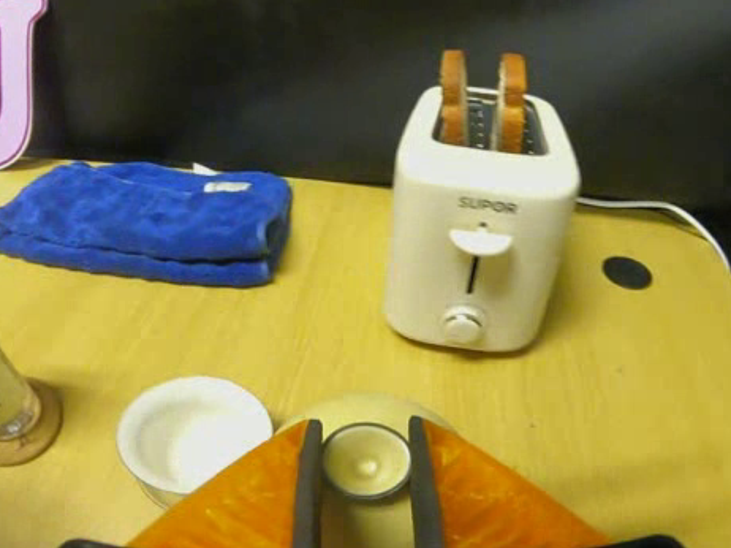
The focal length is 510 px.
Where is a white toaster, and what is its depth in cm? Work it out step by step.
Location: (477, 197)
Edges: (392, 214), (567, 228)
Size in pixels = sqrt((567 - 392)**2 + (228 - 214)**2) = 176 px
Actual size ~ 11.5 cm
Distance = focal length * actual size / size in pixels = 510 * 11.5 / 176 = 33.3 cm
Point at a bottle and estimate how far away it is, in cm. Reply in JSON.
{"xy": [7, 407], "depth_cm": 24.9}
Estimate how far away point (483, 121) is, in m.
0.418
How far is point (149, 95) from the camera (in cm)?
59.8
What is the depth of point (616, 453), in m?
0.287
